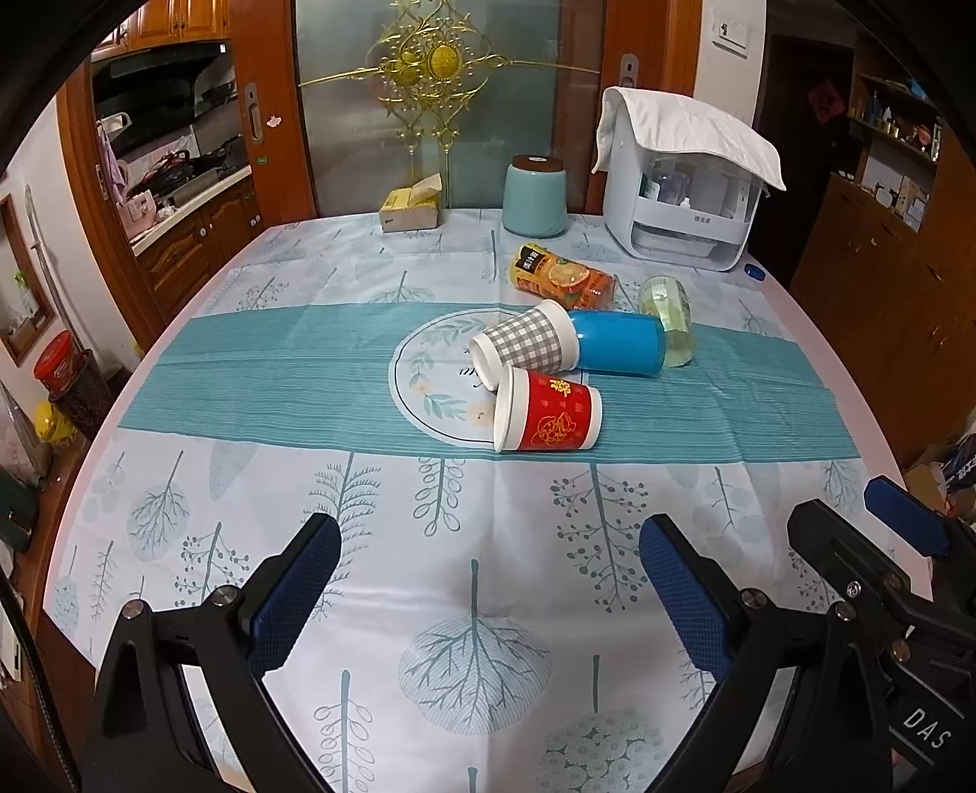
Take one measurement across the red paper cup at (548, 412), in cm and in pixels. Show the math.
Real size ≈ 5.8 cm
Endpoints: (544, 450), (553, 376)
Size in pixels = √((553 − 544)² + (450 − 376)²) = 75 px
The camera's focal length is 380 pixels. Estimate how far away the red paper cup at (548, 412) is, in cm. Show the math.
Depth = focal length × real size ÷ size in pixels = 380 × 5.8 ÷ 75 = 29.4 cm
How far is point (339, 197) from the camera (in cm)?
68.5
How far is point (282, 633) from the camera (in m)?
0.069
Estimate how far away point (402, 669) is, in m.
0.203
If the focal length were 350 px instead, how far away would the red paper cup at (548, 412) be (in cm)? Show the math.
Depth = focal length × real size ÷ size in pixels = 350 × 5.8 ÷ 75 = 27.1 cm
